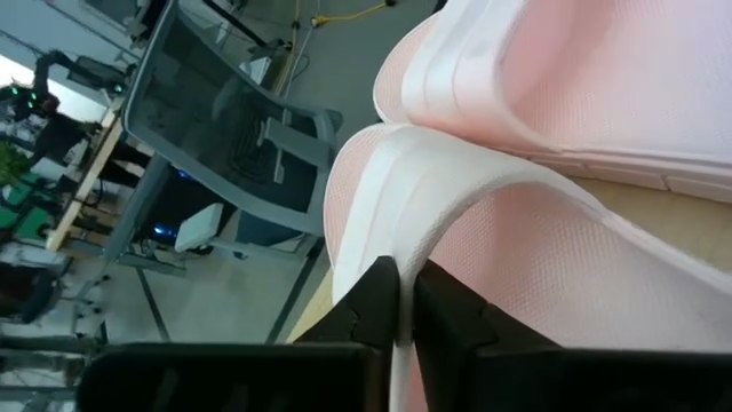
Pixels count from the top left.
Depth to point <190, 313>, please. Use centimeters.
Roughly 250.6 cm from the viewpoint.
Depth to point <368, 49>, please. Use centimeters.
Roughly 210.4 cm from the viewpoint.
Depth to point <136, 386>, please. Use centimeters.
Roughly 3.5 cm from the viewpoint.
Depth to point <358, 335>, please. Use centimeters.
Roughly 6.2 cm from the viewpoint.
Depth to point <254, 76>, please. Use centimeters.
Roughly 268.0 cm from the viewpoint.
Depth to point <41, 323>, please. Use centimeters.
Roughly 318.2 cm from the viewpoint.
